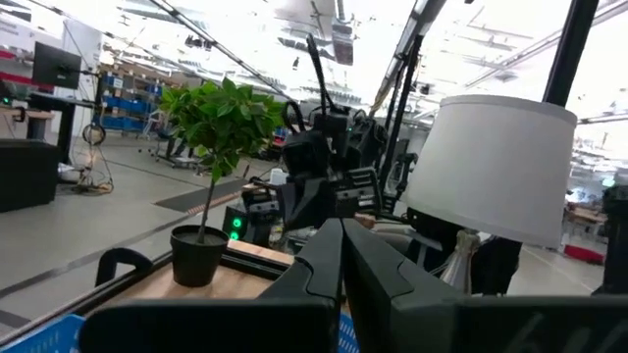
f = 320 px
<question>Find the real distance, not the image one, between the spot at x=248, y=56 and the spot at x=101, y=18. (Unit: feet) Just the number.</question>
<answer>7.8</answer>
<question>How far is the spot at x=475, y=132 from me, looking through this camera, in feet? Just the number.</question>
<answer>1.6</answer>
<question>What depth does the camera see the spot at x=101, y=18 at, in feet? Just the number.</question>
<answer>16.5</answer>
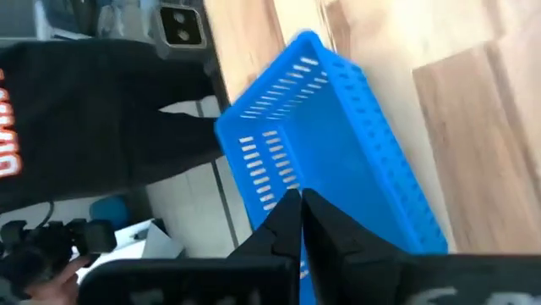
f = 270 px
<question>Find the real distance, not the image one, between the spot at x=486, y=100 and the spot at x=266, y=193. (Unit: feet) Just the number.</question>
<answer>0.5</answer>
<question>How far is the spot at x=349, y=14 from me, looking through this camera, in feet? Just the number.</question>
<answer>0.6</answer>
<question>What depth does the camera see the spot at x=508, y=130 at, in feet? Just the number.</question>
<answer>0.4</answer>
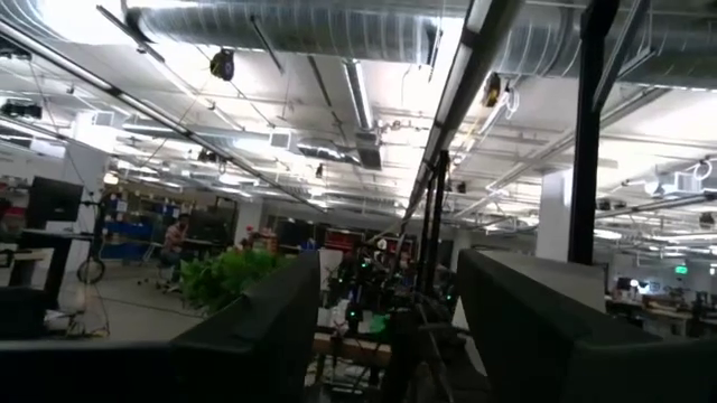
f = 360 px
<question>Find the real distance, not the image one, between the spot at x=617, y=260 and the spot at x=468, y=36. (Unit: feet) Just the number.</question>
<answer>16.6</answer>
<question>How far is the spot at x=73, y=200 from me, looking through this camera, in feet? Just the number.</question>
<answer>12.7</answer>
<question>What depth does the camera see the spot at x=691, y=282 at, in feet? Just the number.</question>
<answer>15.4</answer>
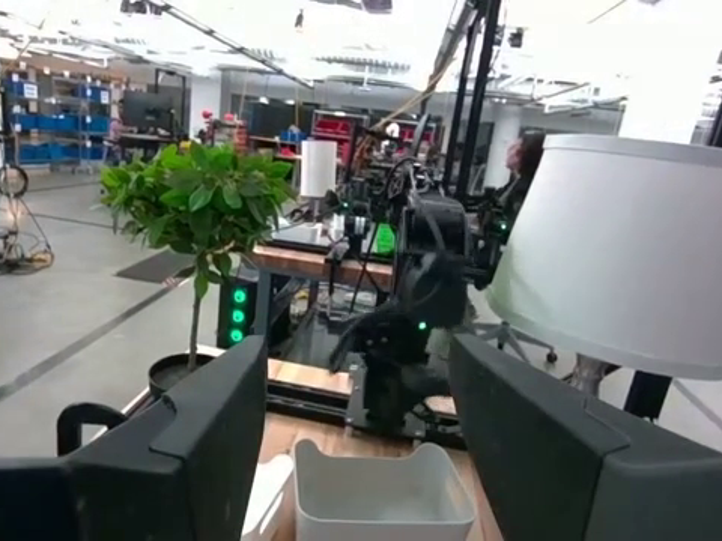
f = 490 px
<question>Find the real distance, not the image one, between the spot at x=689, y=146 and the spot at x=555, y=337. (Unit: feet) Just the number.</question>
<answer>0.7</answer>
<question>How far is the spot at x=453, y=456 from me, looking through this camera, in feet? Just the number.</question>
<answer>2.5</answer>
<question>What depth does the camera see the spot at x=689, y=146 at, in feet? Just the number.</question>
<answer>1.5</answer>
